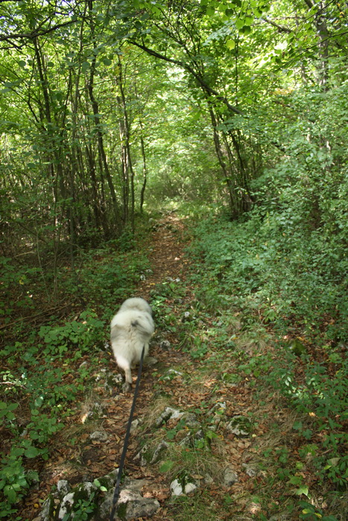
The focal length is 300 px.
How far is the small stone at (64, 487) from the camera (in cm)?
263.1
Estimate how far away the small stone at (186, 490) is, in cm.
262.9
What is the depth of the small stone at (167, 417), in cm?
340.2
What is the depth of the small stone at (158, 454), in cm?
299.6
